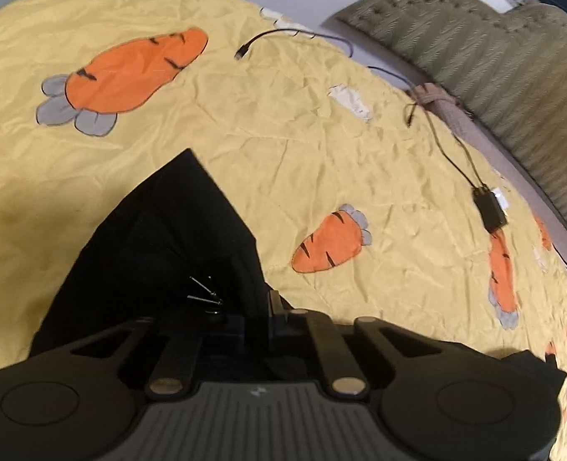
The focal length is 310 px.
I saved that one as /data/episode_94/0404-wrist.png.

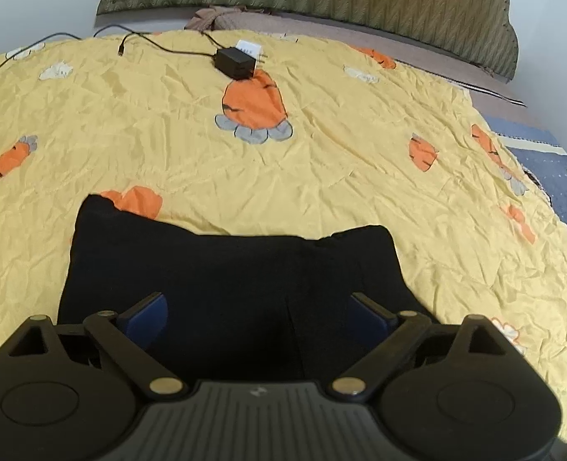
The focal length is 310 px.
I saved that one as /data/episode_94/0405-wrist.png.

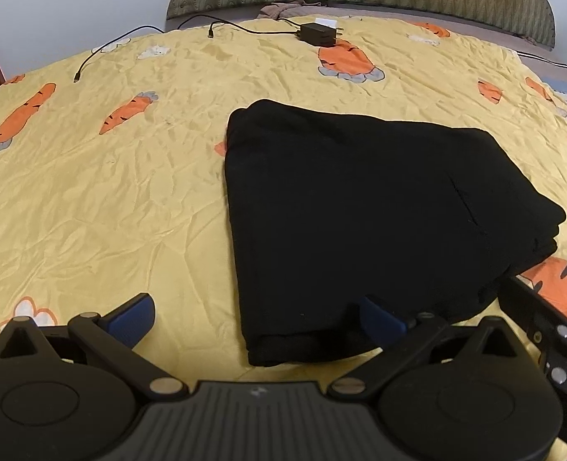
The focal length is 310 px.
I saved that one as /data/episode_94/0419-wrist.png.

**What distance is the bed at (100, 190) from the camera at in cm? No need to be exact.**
Estimated at 27 cm.

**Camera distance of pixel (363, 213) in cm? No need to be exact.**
It's 22 cm away.

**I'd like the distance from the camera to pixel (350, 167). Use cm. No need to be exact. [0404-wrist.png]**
Looks like 34 cm.

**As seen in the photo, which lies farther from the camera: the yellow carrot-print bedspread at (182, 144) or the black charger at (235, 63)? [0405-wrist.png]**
The black charger is farther.

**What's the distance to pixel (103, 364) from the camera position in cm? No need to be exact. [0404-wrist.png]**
6 cm.

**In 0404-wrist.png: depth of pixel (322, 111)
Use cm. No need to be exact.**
Looks like 37 cm.

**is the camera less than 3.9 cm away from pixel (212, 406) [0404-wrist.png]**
No

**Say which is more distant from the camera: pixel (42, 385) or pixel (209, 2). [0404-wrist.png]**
Pixel (209, 2) is more distant.

